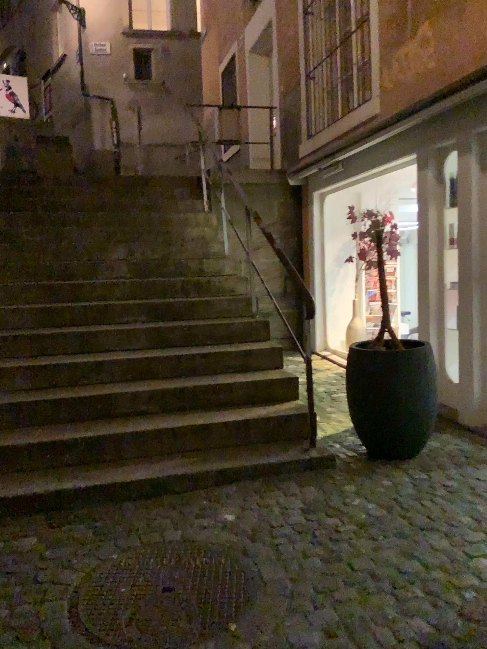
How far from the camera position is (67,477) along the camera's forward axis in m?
3.10

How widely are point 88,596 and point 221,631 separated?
56 cm

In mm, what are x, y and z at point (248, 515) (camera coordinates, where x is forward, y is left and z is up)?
(2812, -25, -932)

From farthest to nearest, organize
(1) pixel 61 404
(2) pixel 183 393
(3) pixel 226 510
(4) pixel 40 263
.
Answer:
(4) pixel 40 263 → (2) pixel 183 393 → (1) pixel 61 404 → (3) pixel 226 510

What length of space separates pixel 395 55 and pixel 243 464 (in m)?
3.36

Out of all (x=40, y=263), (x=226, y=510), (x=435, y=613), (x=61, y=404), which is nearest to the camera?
(x=435, y=613)

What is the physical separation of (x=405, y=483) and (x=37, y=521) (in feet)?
6.18

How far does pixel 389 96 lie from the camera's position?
4466 millimetres

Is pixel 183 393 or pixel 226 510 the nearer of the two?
pixel 226 510

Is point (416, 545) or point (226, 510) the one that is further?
point (226, 510)

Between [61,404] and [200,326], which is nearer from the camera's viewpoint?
[61,404]

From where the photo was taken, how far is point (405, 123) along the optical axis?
168 inches

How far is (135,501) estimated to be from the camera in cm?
299

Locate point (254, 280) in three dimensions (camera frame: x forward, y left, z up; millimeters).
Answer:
(4585, -85, 354)

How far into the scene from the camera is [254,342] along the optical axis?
4320 mm

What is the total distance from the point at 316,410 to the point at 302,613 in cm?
249

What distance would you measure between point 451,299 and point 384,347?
1.19 meters

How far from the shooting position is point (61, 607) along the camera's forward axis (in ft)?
7.02

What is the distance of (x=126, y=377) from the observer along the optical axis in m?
3.84

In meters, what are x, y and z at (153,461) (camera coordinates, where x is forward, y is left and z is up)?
(3.26, 0.51, -0.78)

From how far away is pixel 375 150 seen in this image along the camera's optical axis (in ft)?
15.5

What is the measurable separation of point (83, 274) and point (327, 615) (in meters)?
3.54

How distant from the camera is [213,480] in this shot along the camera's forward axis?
320 cm
